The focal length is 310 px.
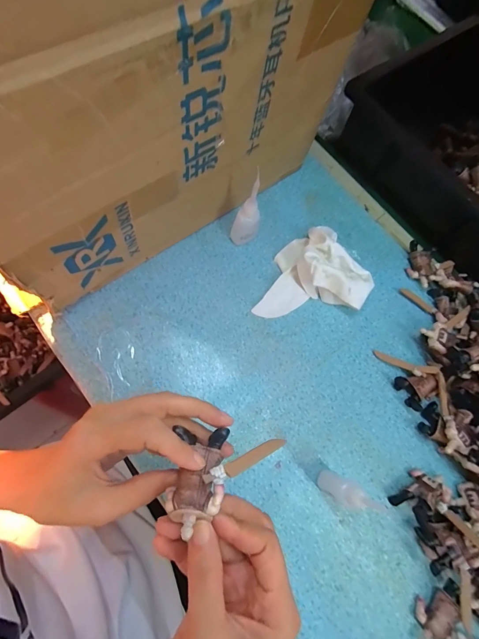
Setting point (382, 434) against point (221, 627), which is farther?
point (382, 434)

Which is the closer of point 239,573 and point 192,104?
point 239,573

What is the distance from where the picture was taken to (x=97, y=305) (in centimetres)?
34.5

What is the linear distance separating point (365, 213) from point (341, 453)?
31.2cm

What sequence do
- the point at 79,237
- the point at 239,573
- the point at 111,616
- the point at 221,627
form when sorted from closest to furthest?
the point at 221,627
the point at 239,573
the point at 79,237
the point at 111,616

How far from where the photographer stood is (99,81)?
16.7 cm

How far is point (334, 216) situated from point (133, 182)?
28.0 cm

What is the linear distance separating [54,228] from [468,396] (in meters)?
0.419

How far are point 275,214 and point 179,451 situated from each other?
0.324 meters

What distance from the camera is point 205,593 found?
16.2 cm

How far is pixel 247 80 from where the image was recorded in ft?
0.782

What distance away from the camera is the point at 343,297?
1.170 feet

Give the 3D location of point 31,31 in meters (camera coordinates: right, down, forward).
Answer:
(-0.091, -0.126, 0.137)

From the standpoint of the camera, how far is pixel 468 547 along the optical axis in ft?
0.946

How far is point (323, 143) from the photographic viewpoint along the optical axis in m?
0.469

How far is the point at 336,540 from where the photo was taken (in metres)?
0.305

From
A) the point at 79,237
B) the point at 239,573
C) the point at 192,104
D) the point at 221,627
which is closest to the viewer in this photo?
the point at 221,627

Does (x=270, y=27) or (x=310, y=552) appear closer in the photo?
(x=270, y=27)

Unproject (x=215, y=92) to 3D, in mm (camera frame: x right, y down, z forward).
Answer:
(-18, -163, 225)

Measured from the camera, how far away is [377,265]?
405mm

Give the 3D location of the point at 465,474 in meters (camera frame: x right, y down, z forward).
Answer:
(0.243, 0.166, 0.338)

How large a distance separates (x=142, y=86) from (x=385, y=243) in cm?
34.6

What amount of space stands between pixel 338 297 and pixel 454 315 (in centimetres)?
14.2
